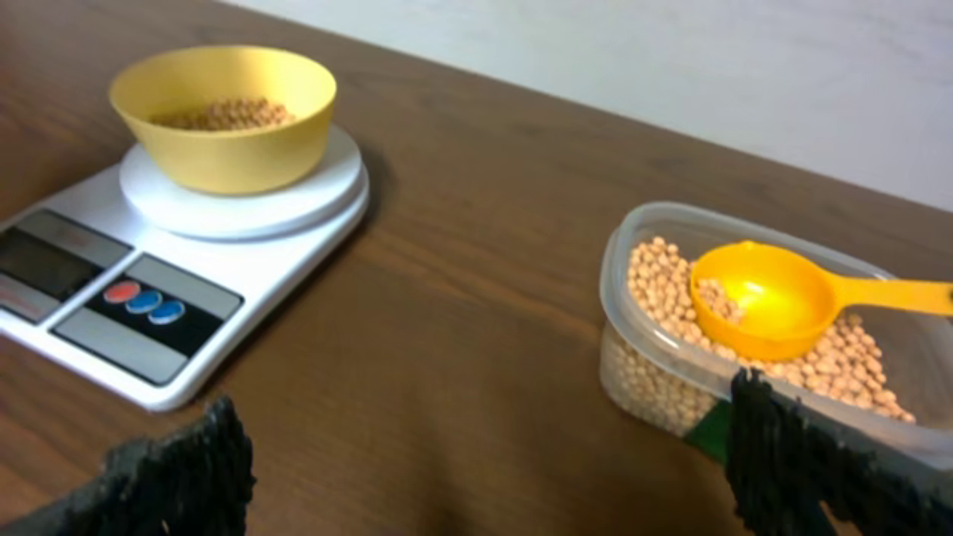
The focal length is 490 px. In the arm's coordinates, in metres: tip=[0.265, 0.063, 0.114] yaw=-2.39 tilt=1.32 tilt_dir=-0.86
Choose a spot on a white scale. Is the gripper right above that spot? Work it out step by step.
White scale: at (151, 267)
Where the gripper would land: below the image
Gap right in the image ≈ -0.153 m
Gap up in the image ≈ 0.138 m
Image right, in the arm's axes = (cos(yaw), sin(yaw)) = (cos(-2.39), sin(-2.39)) = (-0.731, -0.683)
Image up, in the arm's axes = (-sin(yaw), cos(yaw)) = (0.683, -0.731)
Move = gap right × image right + gap up × image up = -0.153 × (-0.731, -0.683) + 0.138 × (0.683, -0.731) = (0.206, 0.004) m
New position = tip + move = (0.265, 0.063) + (0.206, 0.004) = (0.471, 0.067) m
Length of the move = √(0.206² + 0.004²) = 0.206 m
Lined up (within 0.02 m)? 0.206 ≥ 0.02, so no
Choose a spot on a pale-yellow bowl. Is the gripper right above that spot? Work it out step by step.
Pale-yellow bowl: at (249, 161)
Where the gripper would land: below the image
Gap right in the image ≈ -0.111 m
Gap up in the image ≈ 0.178 m
Image right, in the arm's axes = (cos(yaw), sin(yaw)) = (cos(-2.39), sin(-2.39)) = (-0.731, -0.683)
Image up, in the arm's axes = (-sin(yaw), cos(yaw)) = (0.683, -0.731)
Move = gap right × image right + gap up × image up = -0.111 × (-0.731, -0.683) + 0.178 × (0.683, -0.731) = (0.203, -0.054) m
New position = tip + move = (0.265, 0.063) + (0.203, -0.054) = (0.468, 0.009) m
Length of the move = √(0.203² + (-0.054)²) = 0.210 m
Lined up (within 0.02 m)? 0.210 ≥ 0.02, so no
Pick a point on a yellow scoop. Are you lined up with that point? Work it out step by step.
Yellow scoop: at (792, 297)
Where the gripper would land: below the image
Gap right in the image ≈ 0.179 m
Gap up in the image ≈ 0.135 m
Image right, in the arm's axes = (cos(yaw), sin(yaw)) = (cos(-2.39), sin(-2.39)) = (-0.731, -0.683)
Image up, in the arm's axes = (-sin(yaw), cos(yaw)) = (0.683, -0.731)
Move = gap right × image right + gap up × image up = 0.179 × (-0.731, -0.683) + 0.135 × (0.683, -0.731) = (-0.039, -0.221) m
New position = tip + move = (0.265, 0.063) + (-0.039, -0.221) = (0.226, -0.158) m
Length of the move = √((-0.039)² + (-0.221)²) = 0.224 m
Lined up (within 0.02 m)? 0.224 ≥ 0.02, so no
